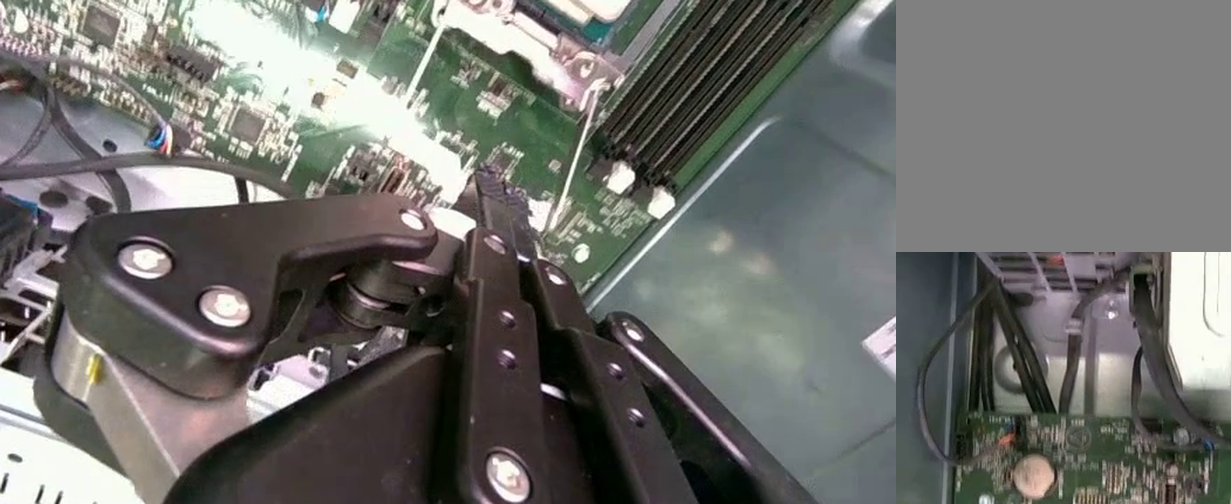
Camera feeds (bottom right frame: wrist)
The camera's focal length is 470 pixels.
Determine whether the spot at (1060, 348) is positioned farther from the camera than the spot at (1126, 260).
Answer:
yes
dist the spot at (1155, 264) to the spot at (1162, 386)? Give it in cm.
Answer:
4.7
Who is nearer to the camera, the spot at (999, 420) or the spot at (1155, 264)?
Answer:
spot at (1155, 264)
Let me know the depth of the spot at (1162, 386). Give it in cm.
Answer:
15.9
How far is the spot at (1056, 407) from where the picture was taken? Give it in cm.
Answer:
24.5
Is the separation between the spot at (1063, 442) and the camera under 10 centimetres?
Answer:
no
